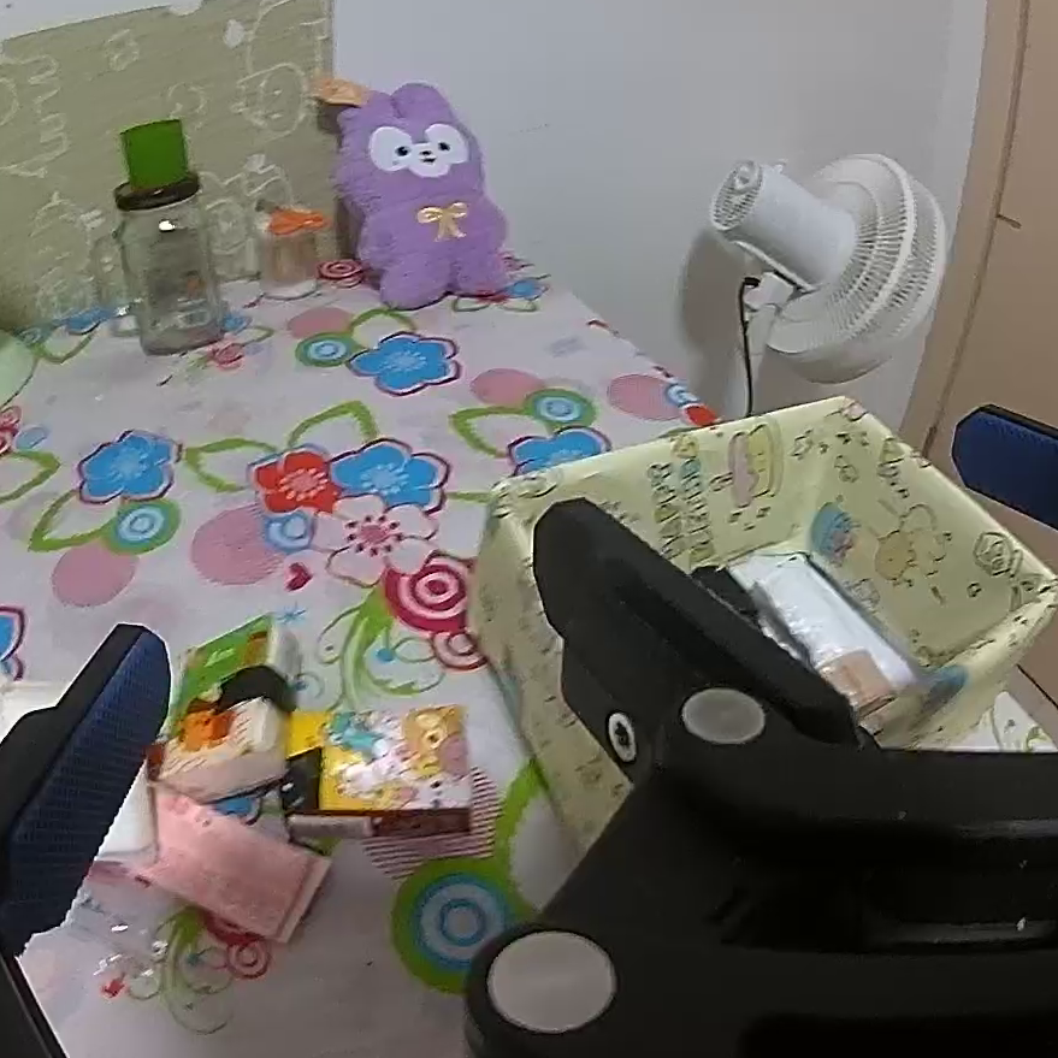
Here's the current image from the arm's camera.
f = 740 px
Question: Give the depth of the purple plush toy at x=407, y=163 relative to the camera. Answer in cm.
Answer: 62.1 centimetres

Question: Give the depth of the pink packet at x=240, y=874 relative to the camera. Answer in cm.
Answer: 23.4 centimetres

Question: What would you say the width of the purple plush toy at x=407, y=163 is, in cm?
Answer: 11.7 centimetres

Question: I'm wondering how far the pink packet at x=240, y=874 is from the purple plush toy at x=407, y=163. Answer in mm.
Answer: 558 millimetres

